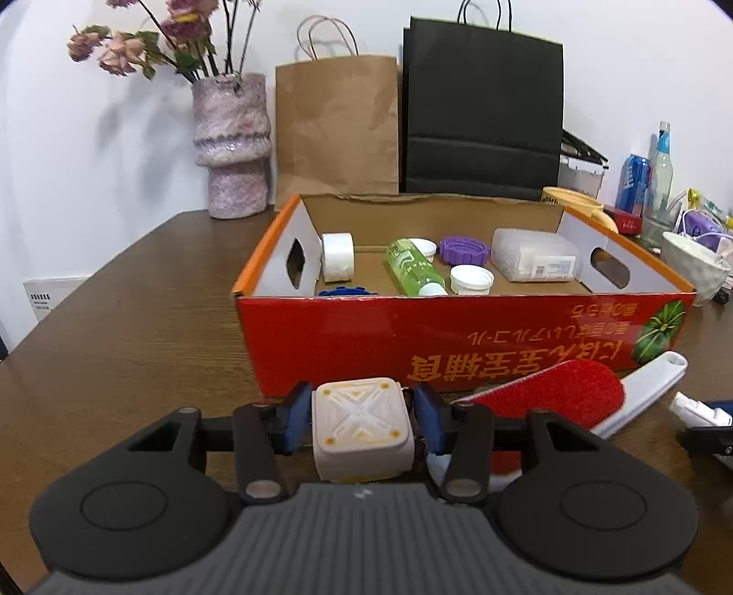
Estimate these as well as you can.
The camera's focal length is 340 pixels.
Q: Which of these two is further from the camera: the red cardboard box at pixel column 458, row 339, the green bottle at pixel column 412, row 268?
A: green bottle
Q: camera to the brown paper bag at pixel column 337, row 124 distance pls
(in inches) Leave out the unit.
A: 19.0
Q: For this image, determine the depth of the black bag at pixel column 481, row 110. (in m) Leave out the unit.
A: 0.427
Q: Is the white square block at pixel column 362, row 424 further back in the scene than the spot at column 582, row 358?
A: nope
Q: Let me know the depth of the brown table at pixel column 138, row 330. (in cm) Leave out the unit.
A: 25.2
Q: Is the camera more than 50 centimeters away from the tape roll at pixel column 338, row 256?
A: nope
